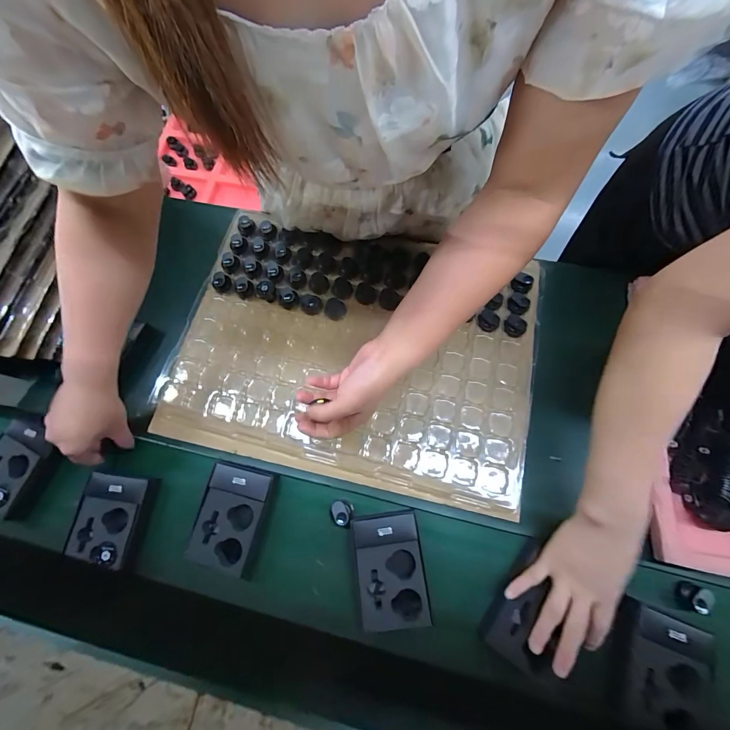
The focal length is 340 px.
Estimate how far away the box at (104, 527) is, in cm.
44.1
